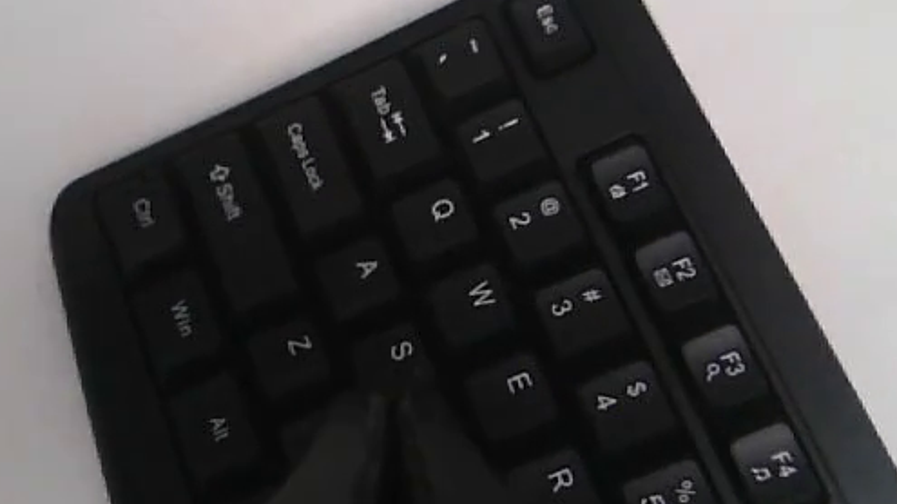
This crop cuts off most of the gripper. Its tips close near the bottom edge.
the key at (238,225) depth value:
19 centimeters
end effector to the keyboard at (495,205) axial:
7 centimeters
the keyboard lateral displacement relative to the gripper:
2 centimeters right
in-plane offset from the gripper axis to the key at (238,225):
3 centimeters left, 1 centimeter up
